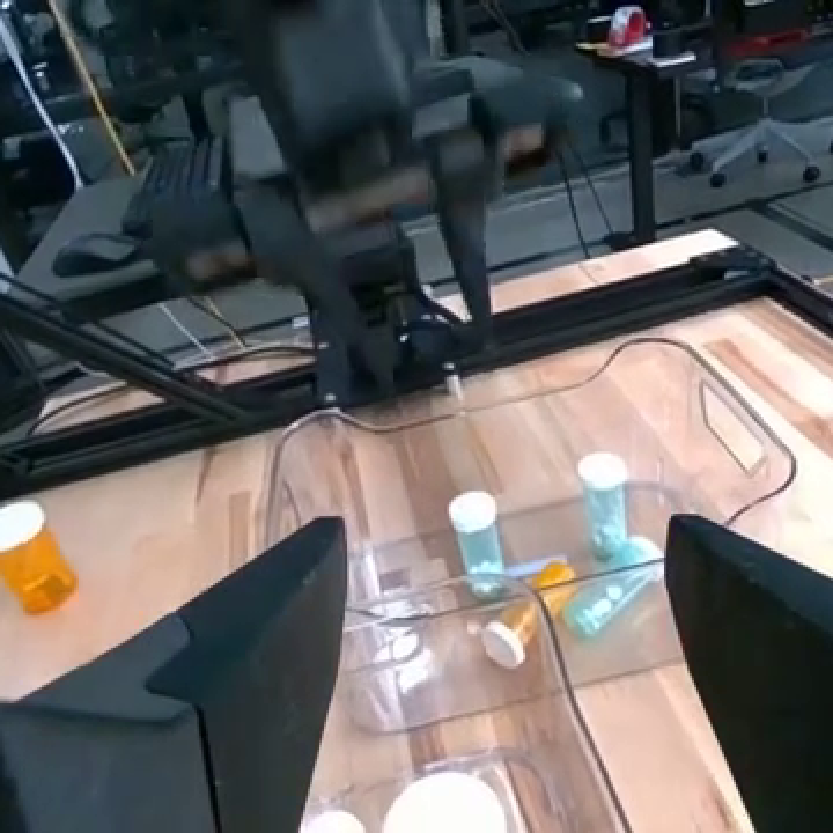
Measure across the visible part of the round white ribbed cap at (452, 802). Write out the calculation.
Actual size ≈ 3.9 cm
Edges: (394, 802), (498, 802)
Size in the image = 498 - 394 = 104 px
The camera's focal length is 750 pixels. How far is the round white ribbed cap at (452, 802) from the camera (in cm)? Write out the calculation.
Depth = focal length * actual size / size in the image = 750 * 3.9 / 104 = 28.1 cm
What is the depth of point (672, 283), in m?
0.739
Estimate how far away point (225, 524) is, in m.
0.564
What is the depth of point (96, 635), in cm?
48.8
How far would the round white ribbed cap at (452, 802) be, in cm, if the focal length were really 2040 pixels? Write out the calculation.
Depth = focal length * actual size / size in the image = 2040 * 3.9 / 104 = 76.5 cm
